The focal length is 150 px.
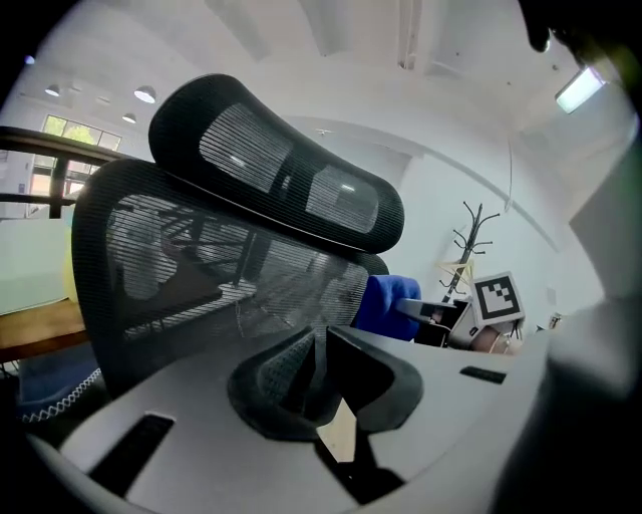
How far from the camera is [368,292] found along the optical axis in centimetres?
25.5

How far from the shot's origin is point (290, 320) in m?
0.23

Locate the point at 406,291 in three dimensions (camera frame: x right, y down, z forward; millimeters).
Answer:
(155, 67, 243)

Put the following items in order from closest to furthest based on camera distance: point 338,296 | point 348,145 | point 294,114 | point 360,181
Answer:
point 360,181, point 338,296, point 294,114, point 348,145

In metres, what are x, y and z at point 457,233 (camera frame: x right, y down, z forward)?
(1.203, -0.180, 1.043)

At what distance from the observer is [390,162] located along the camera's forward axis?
2.55 metres

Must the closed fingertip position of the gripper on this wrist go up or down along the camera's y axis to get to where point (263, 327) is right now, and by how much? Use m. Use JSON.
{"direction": "down", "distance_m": 0.055}

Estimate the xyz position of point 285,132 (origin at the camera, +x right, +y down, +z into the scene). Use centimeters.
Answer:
(-4.6, -16.5, 17.0)

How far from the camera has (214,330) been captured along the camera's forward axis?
16.1cm

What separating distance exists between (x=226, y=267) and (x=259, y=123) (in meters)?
0.18

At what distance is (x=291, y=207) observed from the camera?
194mm

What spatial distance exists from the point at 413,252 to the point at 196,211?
1.44 meters

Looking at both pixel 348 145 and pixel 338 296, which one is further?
pixel 348 145

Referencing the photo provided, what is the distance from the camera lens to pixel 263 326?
202mm

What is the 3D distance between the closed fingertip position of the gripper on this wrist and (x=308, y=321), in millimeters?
154

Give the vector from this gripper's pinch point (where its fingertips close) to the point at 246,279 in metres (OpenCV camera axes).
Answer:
(-0.103, -0.020, 0.074)

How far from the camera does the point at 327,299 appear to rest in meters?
0.27

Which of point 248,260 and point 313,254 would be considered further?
point 313,254

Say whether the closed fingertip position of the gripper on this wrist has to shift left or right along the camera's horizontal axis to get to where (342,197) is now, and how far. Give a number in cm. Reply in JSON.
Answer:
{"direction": "right", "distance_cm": 2.8}

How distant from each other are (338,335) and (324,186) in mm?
197

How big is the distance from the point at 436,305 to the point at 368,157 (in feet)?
10.74

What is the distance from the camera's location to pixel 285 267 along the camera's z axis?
0.21 metres

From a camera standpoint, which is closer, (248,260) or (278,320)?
(248,260)

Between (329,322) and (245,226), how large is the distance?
0.22m

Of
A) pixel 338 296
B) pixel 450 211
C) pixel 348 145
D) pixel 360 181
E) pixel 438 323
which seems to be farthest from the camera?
pixel 348 145

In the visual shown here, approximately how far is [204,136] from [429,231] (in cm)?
151.9

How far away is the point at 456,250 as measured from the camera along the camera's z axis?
3.553 feet
